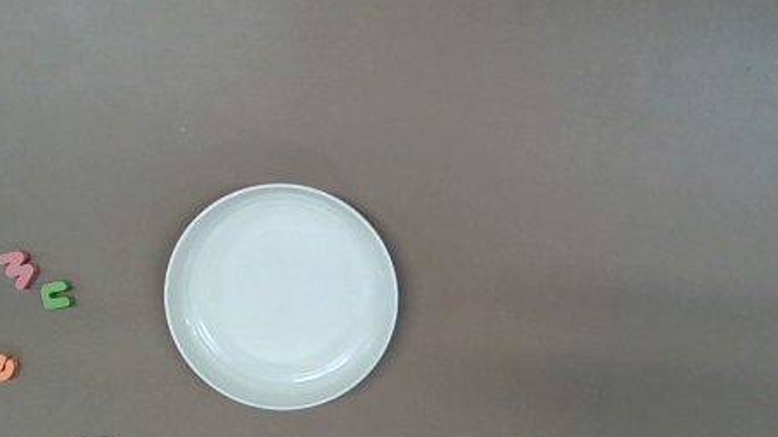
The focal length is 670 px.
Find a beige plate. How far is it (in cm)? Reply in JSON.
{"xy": [280, 297], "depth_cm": 58.9}
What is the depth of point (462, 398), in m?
0.605
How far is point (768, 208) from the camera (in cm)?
57.5
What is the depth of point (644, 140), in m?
0.569
